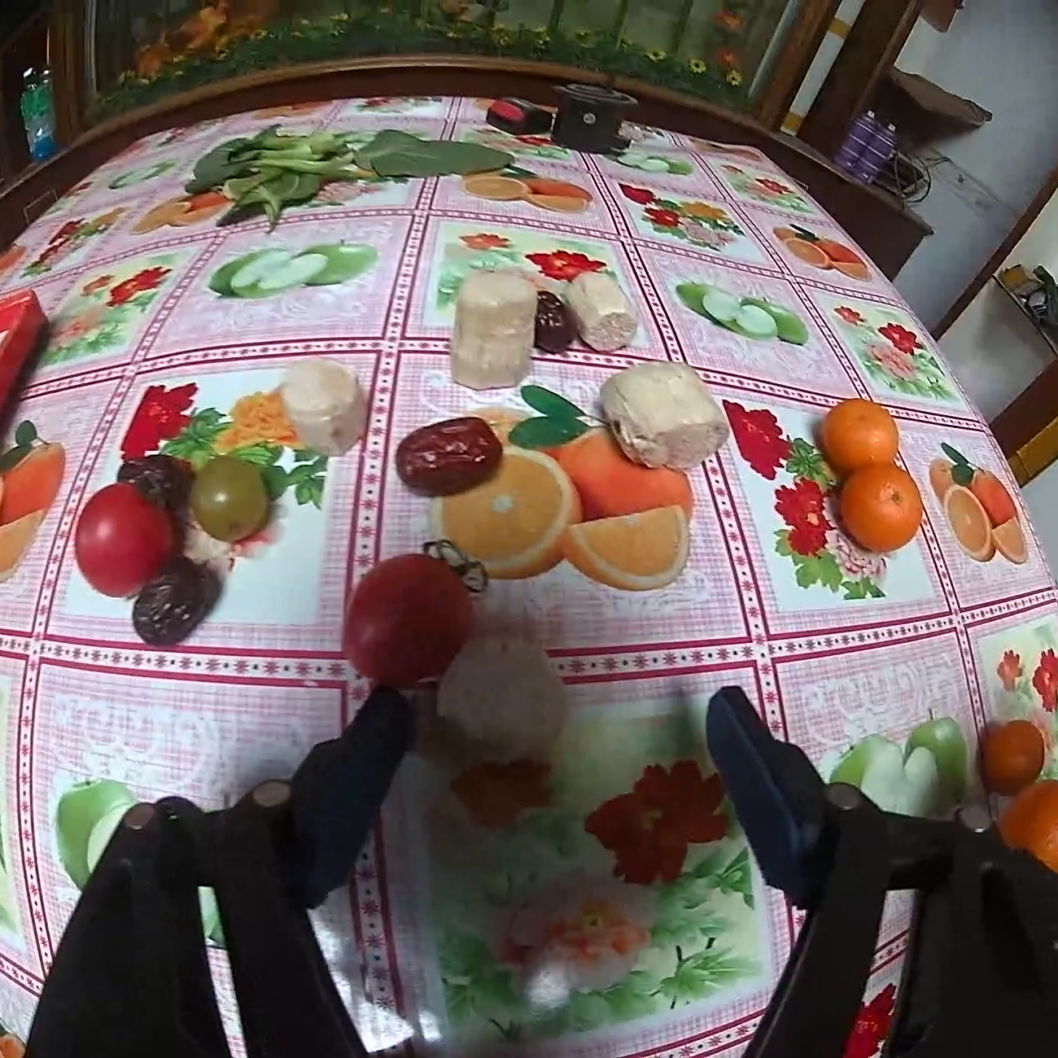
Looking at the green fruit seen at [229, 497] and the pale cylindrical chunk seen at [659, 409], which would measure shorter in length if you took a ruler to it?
the green fruit
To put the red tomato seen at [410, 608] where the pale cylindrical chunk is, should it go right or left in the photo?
right
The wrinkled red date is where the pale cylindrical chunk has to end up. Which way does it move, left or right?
left
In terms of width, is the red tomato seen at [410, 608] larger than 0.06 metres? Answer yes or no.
no
